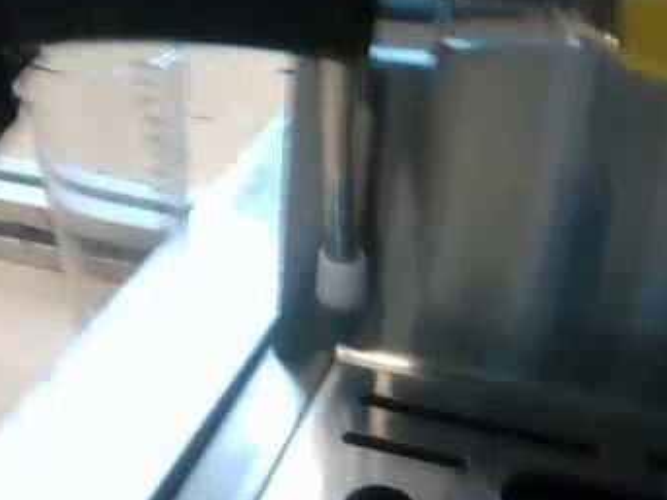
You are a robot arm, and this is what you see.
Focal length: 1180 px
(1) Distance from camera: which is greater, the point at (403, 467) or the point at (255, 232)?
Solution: point at (255, 232)
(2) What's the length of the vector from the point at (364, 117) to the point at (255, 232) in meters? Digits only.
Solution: 0.115
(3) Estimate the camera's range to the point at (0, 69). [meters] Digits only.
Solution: 0.204
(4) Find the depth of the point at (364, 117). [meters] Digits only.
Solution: 0.297
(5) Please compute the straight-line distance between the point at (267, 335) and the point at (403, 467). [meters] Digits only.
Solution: 0.076
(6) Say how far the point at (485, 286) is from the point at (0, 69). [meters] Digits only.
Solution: 0.151
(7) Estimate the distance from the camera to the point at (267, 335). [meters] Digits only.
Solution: 0.356
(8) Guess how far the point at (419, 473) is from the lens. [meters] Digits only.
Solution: 0.296
